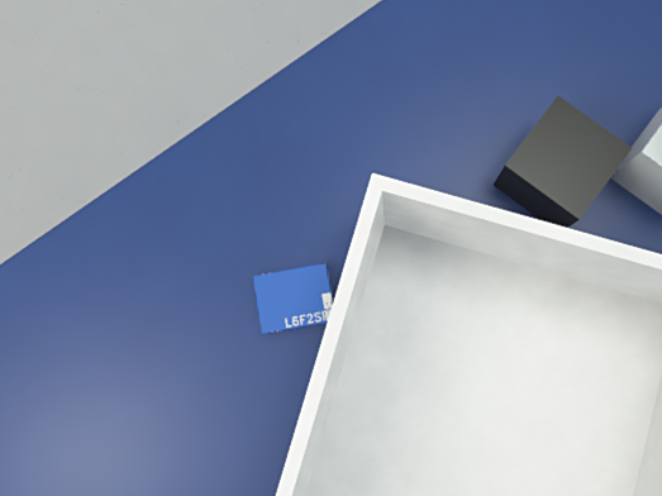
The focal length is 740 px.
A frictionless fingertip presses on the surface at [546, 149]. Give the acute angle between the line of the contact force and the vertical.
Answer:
0°
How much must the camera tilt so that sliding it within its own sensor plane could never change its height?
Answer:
9°
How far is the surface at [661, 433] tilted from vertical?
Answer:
0°
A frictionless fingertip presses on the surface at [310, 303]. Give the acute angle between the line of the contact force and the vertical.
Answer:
0°
